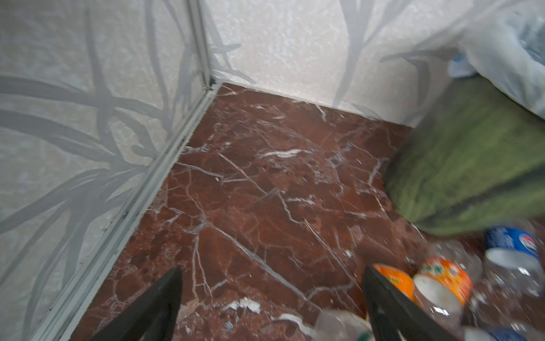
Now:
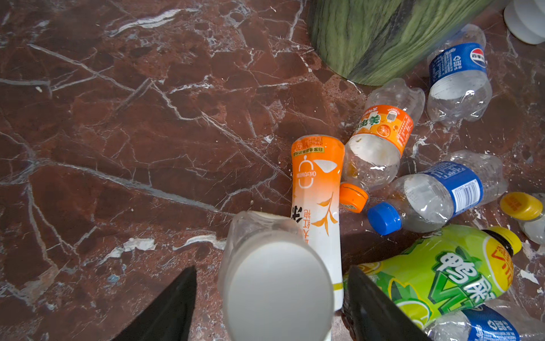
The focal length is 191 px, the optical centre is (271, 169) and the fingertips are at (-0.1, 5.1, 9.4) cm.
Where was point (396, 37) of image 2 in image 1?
[456, 216]
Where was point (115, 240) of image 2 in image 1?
[235, 295]
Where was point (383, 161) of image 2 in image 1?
[446, 306]
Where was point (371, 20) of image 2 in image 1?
[437, 200]
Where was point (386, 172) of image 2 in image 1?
[448, 318]
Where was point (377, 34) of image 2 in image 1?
[441, 210]
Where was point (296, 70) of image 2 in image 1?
[372, 207]
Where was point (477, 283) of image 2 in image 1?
out of view
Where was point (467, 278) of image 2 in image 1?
out of view
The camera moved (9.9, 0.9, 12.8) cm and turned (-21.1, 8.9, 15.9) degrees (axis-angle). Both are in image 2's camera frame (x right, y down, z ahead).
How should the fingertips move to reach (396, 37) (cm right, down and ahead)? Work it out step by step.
In image 1: (456, 216)
Lens distortion: small, but non-square pixels can throw off triangulation
Depth ~ 21.2 cm
Right of the camera ~ 13.9 cm
Down from the camera ~ -13.7 cm
Offset = (right, down, depth) - fingertips = (13.9, -13.7, 21.2) - (-0.1, 5.1, 9.4) = (14.0, -18.8, 11.8) cm
Between the fingers? no
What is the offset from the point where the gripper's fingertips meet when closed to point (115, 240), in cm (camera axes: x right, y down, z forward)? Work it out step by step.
In image 1: (235, 295)
Lens distortion: small
Without the rotation = (235, 295) rotated by (21.1, -8.9, -15.9) degrees = (234, 221)
Shift in x = 234 - 115 = 119 px
Pixels from centre = 234 - 271 = -37 px
Depth = (focal length * move right - pixels from centre * move ahead) / shift = (191 * 9.9 - (-37) * 12.8) / 119 = (1890.9 - (-473.6)) / 119 = 2364.5 / 119 = 19.9 cm
Right of the camera ~ -16.3 cm
Down from the camera ~ 6.9 cm
Offset = (right, down, depth) - fingertips = (-16.3, 6.9, 19.9) - (-0.1, 5.1, 9.4) = (-16.2, 1.8, 10.5) cm
Between the fingers? no
